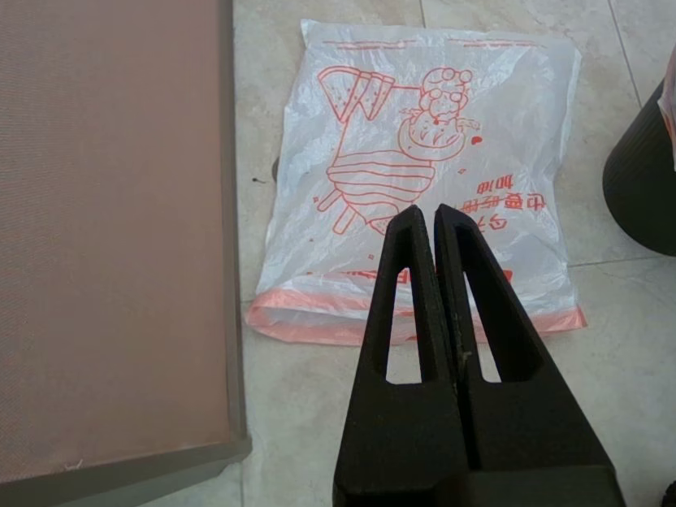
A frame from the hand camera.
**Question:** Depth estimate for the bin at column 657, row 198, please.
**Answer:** 59.5 cm from the camera.

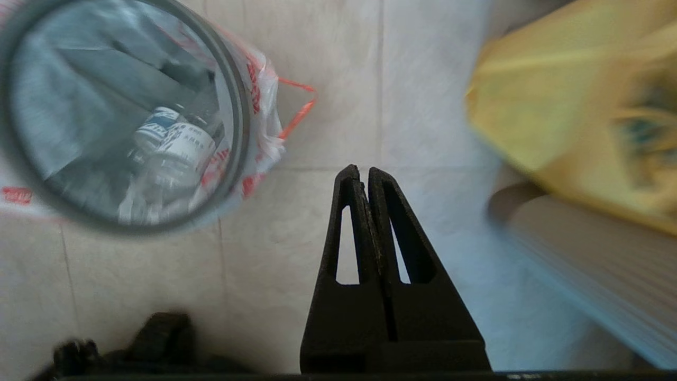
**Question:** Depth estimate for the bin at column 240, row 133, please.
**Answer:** 35.2 cm from the camera.

